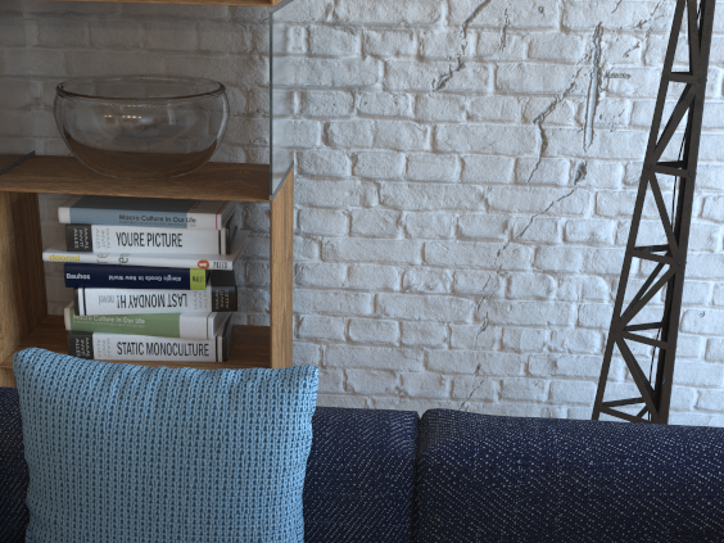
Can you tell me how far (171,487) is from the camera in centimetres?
183

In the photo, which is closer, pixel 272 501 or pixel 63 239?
pixel 272 501

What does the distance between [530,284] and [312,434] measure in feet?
3.46

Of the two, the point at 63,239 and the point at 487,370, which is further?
the point at 487,370

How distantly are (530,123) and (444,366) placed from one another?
66 centimetres

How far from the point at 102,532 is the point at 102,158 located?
3.14 feet

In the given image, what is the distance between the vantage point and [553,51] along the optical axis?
8.95ft

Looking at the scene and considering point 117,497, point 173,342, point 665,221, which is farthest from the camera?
point 173,342

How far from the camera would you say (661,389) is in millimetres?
2657

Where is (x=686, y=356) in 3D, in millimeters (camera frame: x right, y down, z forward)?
(839, 222, 2929)

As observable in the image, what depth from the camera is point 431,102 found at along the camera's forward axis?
2782 millimetres

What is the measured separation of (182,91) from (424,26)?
1.98ft

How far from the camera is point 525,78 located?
2.75 meters

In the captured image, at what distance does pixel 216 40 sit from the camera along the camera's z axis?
2.77 metres

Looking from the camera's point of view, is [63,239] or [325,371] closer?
[63,239]

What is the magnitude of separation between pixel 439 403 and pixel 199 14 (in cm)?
117

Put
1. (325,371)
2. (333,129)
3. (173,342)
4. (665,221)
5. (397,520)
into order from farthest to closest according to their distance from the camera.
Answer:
(325,371)
(333,129)
(173,342)
(665,221)
(397,520)

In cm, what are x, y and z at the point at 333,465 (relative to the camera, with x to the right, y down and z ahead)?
(-5, 35, 198)

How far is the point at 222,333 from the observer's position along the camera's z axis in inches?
105

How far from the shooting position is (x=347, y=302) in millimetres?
2948

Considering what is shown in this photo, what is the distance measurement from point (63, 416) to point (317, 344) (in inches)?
47.7

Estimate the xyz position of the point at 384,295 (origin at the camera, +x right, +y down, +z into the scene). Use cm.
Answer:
(6, 7, 294)

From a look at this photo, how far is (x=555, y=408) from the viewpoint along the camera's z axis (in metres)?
3.00
